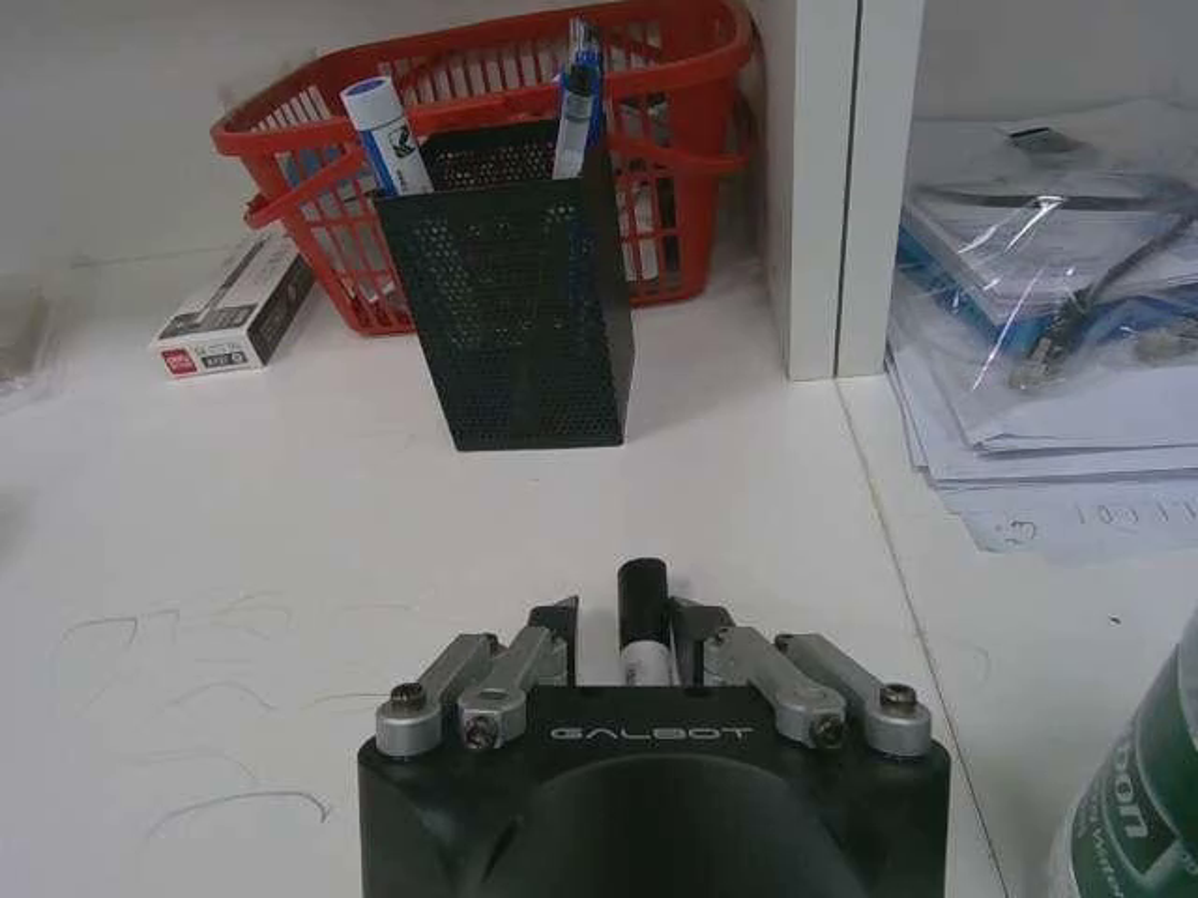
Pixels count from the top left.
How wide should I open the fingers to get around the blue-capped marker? 0.015m
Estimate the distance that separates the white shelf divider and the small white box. 0.325m
